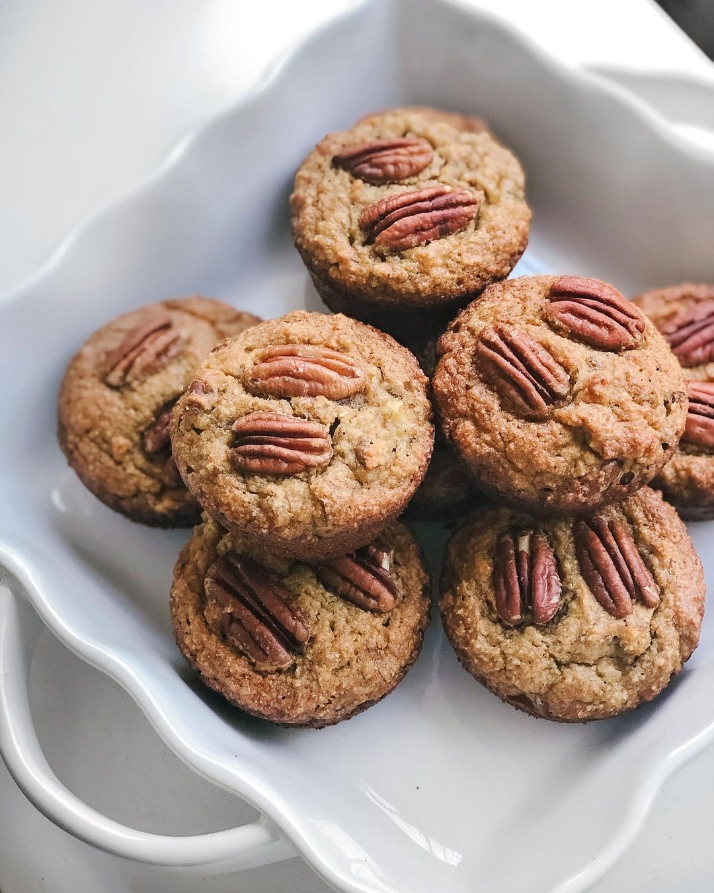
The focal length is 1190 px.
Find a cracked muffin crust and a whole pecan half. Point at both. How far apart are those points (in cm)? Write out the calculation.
Cracked muffin crust: pixel (574, 605), depth ≈ 31.5 cm
Whole pecan half: pixel (305, 372), depth ≈ 29.7 cm
Gap in the image plane ≈ 9.3 cm
Depth gap = 31.5 − 29.7 = 1.8 cm
Distance = √(gap in the image plane² + depth gap²) = √(9.3² + 1.8²) = 9.5 cm
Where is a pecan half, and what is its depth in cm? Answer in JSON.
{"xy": [256, 612], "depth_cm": 31.7}
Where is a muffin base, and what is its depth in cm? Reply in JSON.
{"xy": [322, 658], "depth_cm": 31.5}
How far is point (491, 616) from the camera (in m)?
0.321
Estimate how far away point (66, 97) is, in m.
0.370
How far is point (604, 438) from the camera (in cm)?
29.2
